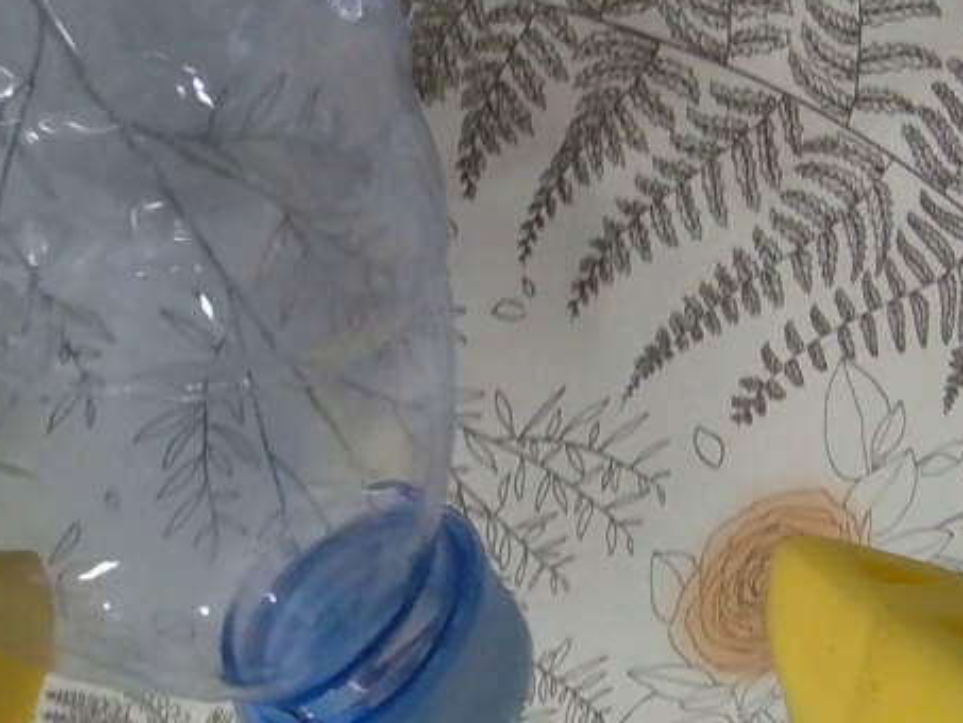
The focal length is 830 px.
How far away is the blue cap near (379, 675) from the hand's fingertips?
~1.0cm
